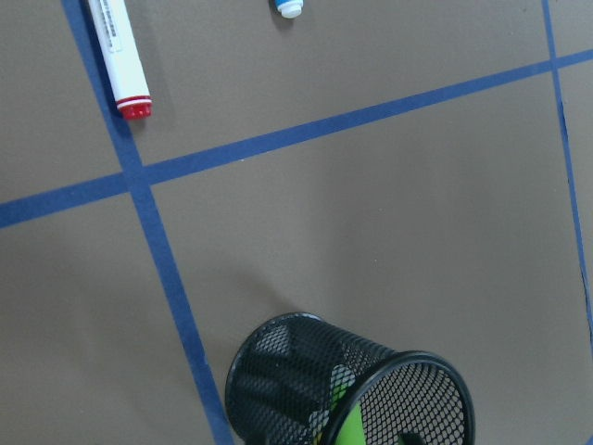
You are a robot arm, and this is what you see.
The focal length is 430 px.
1. How much distance separates the camera from the spot at (503, 186) in cm?
~36.3 cm
2. What's the z-distance of the spot at (134, 327) from the camera in cm?
~21.1 cm
3. Depth reading at the spot at (258, 220) in cm?
~24.5 cm
